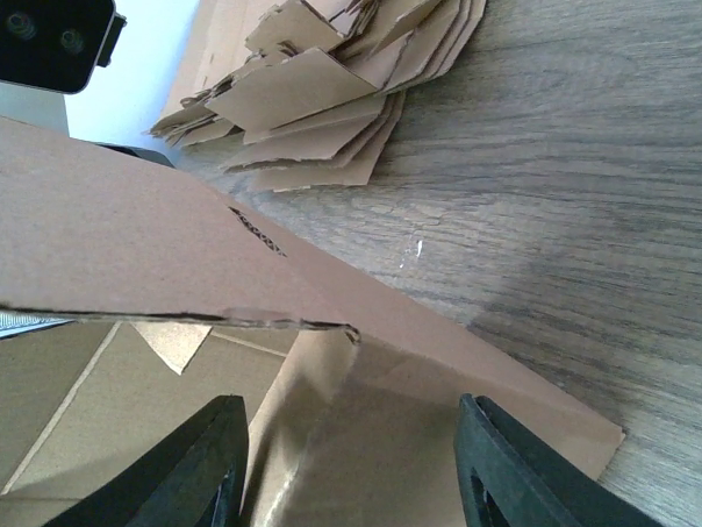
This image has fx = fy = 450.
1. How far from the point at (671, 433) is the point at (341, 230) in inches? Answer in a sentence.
Measured point to point, the point at (341, 230) and the point at (671, 433) are 9.7 inches apart.
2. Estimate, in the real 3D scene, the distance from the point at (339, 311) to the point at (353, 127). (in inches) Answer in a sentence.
In the real scene, the point at (339, 311) and the point at (353, 127) are separated by 11.3 inches, point to point.
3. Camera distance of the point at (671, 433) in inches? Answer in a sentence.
Looking through the camera, the point at (671, 433) is about 7.3 inches away.
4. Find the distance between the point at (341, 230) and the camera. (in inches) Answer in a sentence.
The camera sees the point at (341, 230) at a depth of 14.3 inches.
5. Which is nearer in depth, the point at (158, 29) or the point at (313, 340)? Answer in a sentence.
The point at (158, 29) and the point at (313, 340) differ in depth, and the closer of them is the point at (313, 340).
